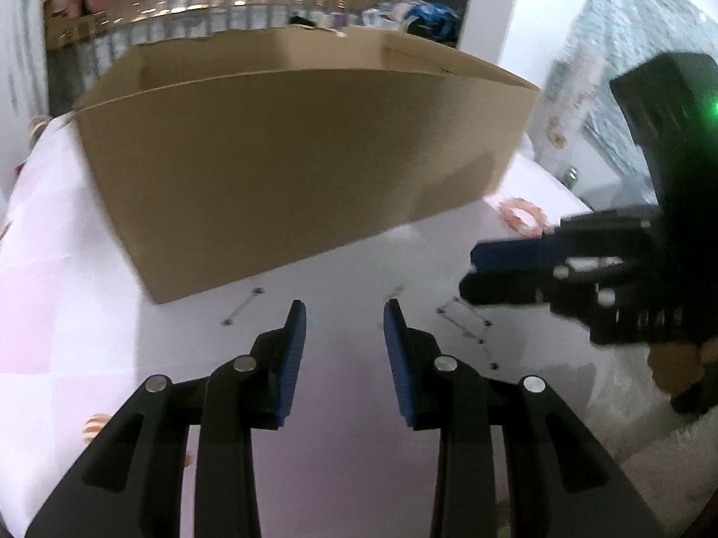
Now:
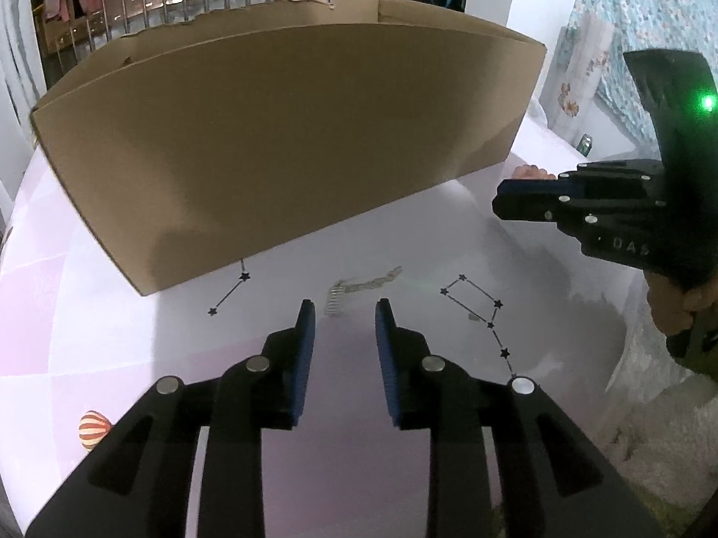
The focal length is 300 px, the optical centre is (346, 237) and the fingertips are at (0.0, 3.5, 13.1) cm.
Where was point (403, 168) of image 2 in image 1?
[407, 199]
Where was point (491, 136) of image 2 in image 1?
[484, 172]
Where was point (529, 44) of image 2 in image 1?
[522, 87]
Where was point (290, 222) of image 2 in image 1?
[302, 243]
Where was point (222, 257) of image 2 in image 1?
[236, 271]
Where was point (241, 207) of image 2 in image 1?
[261, 226]
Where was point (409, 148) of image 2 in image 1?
[413, 181]
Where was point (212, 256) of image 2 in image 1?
[227, 269]
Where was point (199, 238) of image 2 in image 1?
[215, 251]
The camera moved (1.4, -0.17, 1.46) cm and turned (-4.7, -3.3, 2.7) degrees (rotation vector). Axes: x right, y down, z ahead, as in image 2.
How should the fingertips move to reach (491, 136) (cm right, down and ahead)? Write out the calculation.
Same point in image 1: (484, 172)
Lens distortion: too large to triangulate
Depth ≈ 19.3 cm
Right of the camera ≈ 10.7 cm
Down from the camera ≈ -7.4 cm
From the fingertips = (right, down, depth) − fingertips = (10.7, -7.4, 19.3) − (0.0, 3.5, 13.1) = (10.7, -10.9, 6.2) cm
Would the fingertips close on that exact spot? no
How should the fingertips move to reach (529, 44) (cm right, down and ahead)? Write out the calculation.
Same point in image 1: (522, 87)
Lens distortion: too large to triangulate
Depth ≈ 13.9 cm
Right of the camera ≈ 12.0 cm
Down from the camera ≈ -12.7 cm
From the fingertips = (right, down, depth) − fingertips = (12.0, -12.7, 13.9) − (0.0, 3.5, 13.1) = (12.0, -16.2, 0.8) cm
Would the fingertips close on that exact spot? no
